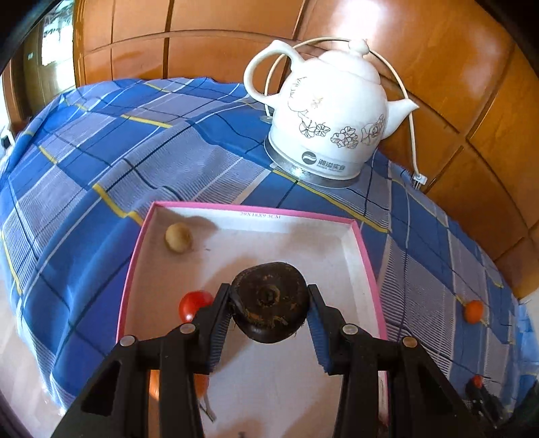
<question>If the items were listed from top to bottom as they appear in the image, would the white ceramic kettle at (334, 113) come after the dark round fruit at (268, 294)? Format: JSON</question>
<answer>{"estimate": "no"}</answer>
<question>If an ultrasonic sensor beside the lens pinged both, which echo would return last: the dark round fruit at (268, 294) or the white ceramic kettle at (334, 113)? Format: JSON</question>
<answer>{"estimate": "the white ceramic kettle"}</answer>
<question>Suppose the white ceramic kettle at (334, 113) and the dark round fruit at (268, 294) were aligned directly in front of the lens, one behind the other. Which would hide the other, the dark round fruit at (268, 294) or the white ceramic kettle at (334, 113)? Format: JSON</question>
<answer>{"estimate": "the dark round fruit"}</answer>
